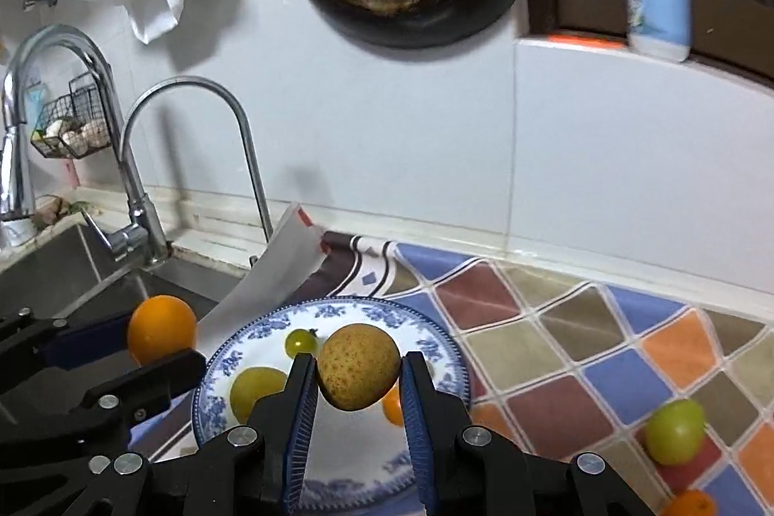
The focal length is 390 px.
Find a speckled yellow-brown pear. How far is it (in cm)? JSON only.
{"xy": [357, 369], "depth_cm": 11.1}
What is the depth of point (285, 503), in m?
0.063
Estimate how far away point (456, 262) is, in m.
0.369
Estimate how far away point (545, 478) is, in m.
0.064
